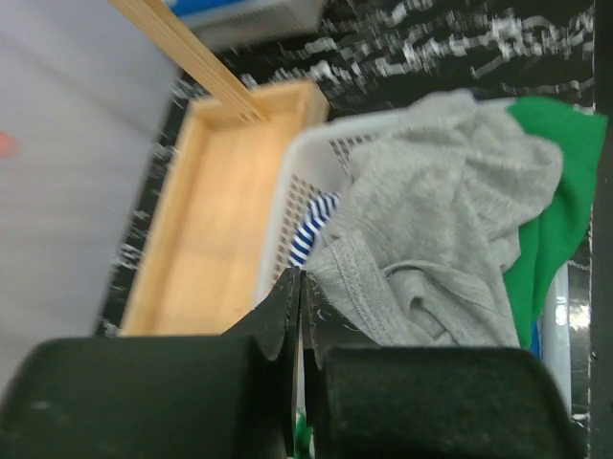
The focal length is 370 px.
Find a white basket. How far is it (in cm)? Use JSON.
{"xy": [316, 160], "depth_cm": 43.3}
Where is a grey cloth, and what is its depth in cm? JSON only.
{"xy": [418, 244], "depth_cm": 21.8}
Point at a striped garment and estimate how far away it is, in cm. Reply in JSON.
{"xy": [322, 205], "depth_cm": 41.8}
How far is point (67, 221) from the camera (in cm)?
60.4
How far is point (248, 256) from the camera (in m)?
0.529
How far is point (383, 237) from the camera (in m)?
0.213
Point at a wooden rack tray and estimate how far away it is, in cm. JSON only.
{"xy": [194, 284], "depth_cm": 55.9}
